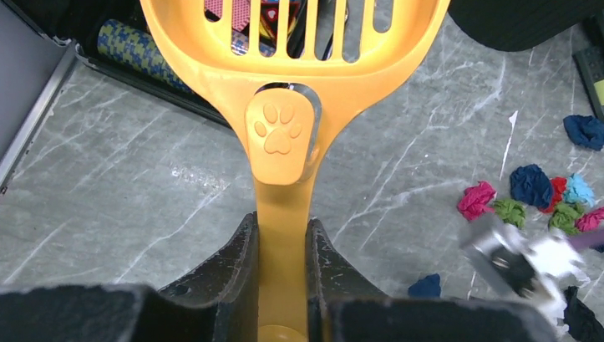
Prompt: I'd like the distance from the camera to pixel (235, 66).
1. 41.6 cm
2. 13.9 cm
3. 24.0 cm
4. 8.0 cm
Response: 2

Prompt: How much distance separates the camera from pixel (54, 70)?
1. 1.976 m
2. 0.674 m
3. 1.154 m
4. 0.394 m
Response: 4

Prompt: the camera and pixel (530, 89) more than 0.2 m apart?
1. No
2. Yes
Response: 2

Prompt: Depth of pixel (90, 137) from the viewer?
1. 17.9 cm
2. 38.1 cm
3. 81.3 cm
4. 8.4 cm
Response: 2

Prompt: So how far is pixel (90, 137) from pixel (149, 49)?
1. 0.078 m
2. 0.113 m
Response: 2

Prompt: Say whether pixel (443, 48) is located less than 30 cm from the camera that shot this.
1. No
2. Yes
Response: 1

